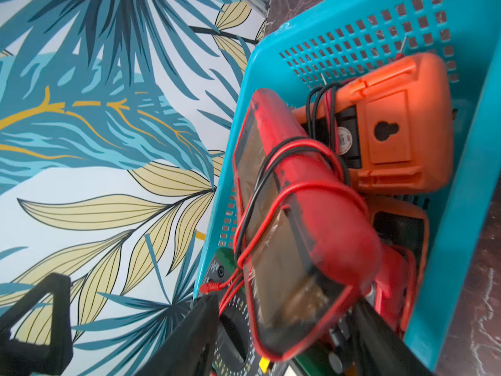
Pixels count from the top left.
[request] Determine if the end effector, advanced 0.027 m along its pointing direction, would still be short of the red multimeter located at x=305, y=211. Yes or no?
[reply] no
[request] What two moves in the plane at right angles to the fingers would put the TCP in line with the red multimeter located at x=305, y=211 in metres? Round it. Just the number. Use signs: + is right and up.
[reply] (0.01, 0.04)
